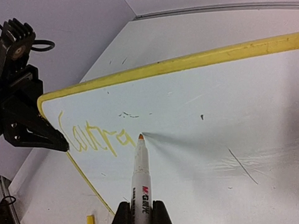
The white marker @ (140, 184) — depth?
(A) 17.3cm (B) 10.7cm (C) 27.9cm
(B) 10.7cm
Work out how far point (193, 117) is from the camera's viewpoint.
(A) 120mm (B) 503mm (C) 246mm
(A) 120mm
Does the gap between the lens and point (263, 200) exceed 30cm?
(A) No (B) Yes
(A) No
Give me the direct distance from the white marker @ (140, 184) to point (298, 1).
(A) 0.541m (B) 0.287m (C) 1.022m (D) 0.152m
(A) 0.541m
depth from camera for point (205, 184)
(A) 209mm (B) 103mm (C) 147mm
(C) 147mm
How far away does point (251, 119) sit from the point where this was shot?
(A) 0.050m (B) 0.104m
(B) 0.104m
